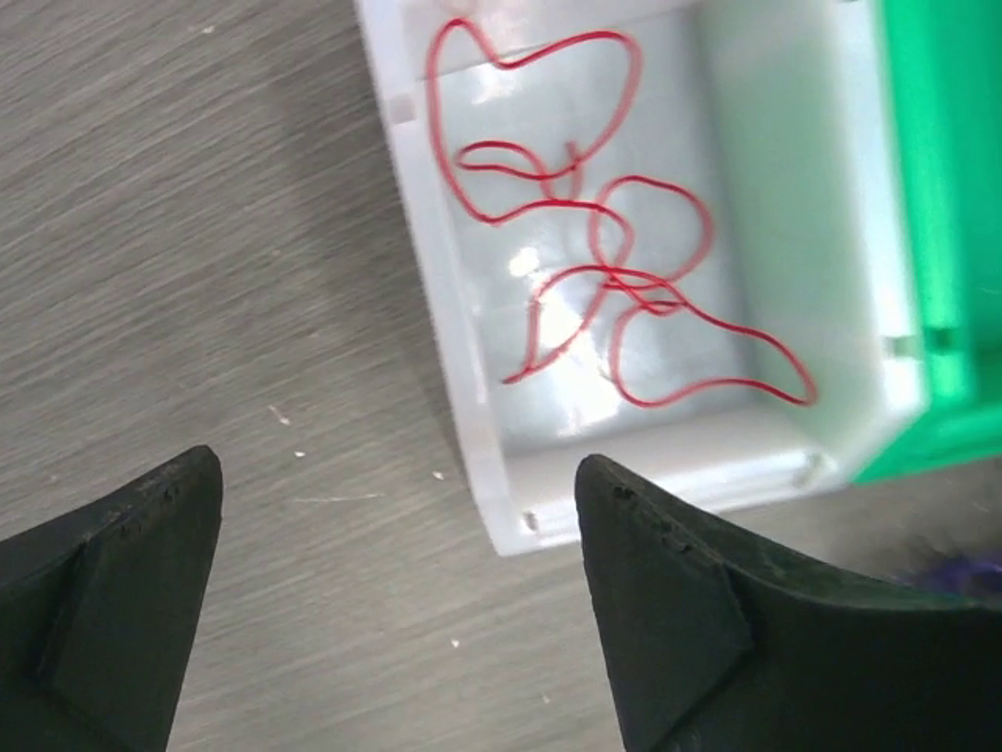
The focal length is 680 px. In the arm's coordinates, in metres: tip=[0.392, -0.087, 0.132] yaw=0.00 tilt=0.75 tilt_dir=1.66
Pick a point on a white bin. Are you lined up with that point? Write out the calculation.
White bin: pixel (760, 116)
Going straight down, the gripper lands at: (423, 389)
Error right in the picture ≈ 0.108 m
Error up in the picture ≈ 0.092 m
Picture right, in the arm's axes = (cos(yaw), sin(yaw)) = (cos(0.00), sin(0.00)) = (1.000, 0.000)
Picture up, in the arm's axes = (-sin(yaw), cos(yaw)) = (0.000, 1.000)
Move = error right * picture right + error up * picture up = 0.108 * (1.000, 0.000) + 0.092 * (0.000, 1.000) = (0.108, 0.092) m
New position = tip + move = (0.392, -0.087) + (0.108, 0.092) = (0.500, 0.005) m
Length of the move = sqrt(0.108^2 + 0.092^2) = 0.142 m
Lined up (within 0.02 m)? 0.142 >= 0.02, so no
